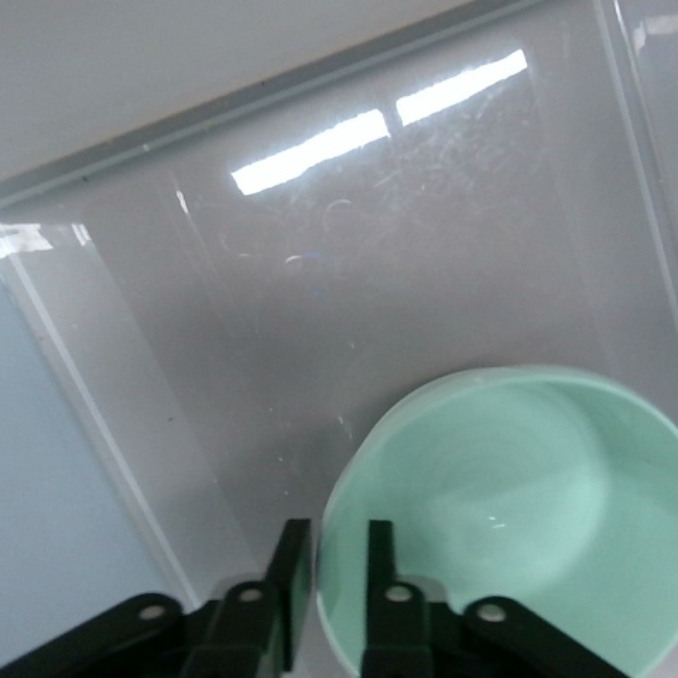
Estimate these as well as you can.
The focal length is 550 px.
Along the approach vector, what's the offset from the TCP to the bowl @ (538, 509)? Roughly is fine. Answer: 4 cm
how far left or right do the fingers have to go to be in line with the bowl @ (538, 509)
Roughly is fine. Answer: 7 cm right
